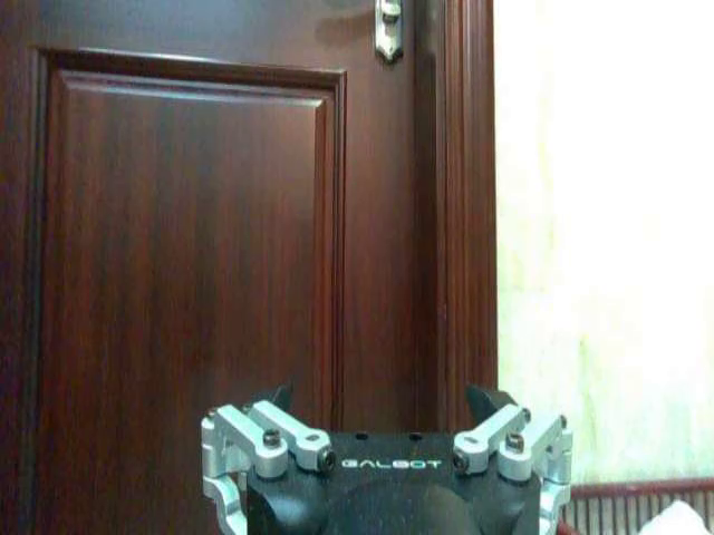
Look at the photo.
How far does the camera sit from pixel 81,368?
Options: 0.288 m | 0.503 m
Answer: 0.503 m
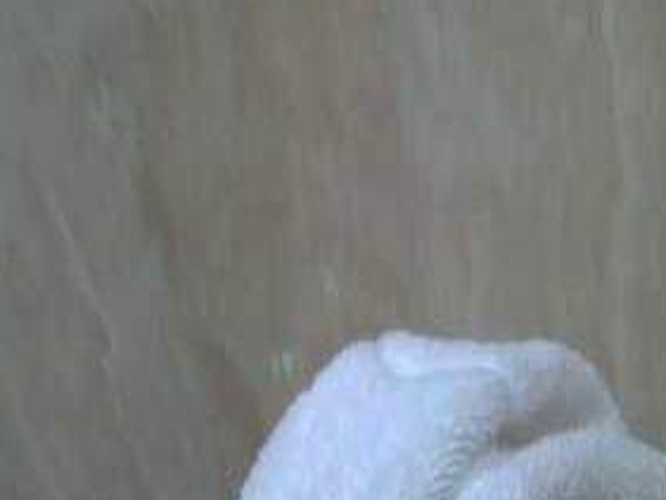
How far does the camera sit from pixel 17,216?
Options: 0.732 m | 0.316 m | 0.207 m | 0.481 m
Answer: 0.316 m
